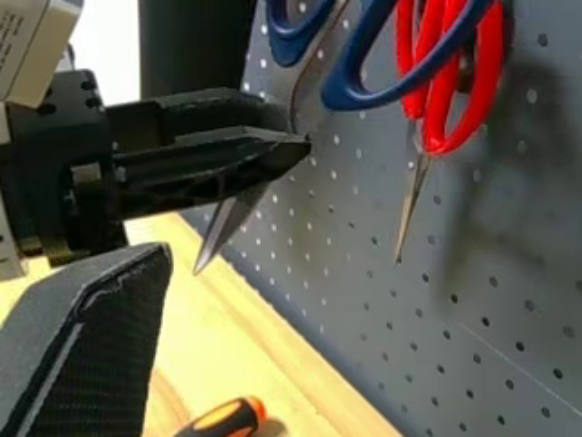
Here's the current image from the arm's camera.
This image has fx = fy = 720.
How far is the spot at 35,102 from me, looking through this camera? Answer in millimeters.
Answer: Estimated at 224 millimeters.
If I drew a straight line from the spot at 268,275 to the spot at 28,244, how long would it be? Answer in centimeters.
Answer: I'd say 35.7 centimeters.
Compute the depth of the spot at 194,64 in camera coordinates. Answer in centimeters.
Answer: It's 43.3 centimeters away.
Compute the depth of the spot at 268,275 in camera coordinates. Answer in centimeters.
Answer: The camera is 59.5 centimeters from the spot at 268,275.
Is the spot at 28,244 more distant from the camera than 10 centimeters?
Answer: Yep
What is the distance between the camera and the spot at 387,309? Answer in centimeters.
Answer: The spot at 387,309 sits about 46.2 centimeters away.
